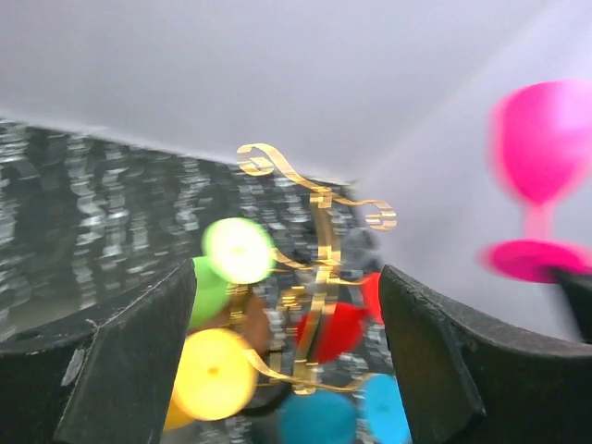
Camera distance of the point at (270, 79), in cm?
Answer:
Roughly 74.5 centimetres.
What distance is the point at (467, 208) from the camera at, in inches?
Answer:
34.0 inches or so.
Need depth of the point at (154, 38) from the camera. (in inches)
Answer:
It's about 23.9 inches away.
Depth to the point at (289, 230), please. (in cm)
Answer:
It's 83.4 centimetres away.
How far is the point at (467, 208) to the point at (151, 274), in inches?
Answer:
It's about 28.3 inches.
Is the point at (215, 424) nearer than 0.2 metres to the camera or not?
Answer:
Nope.
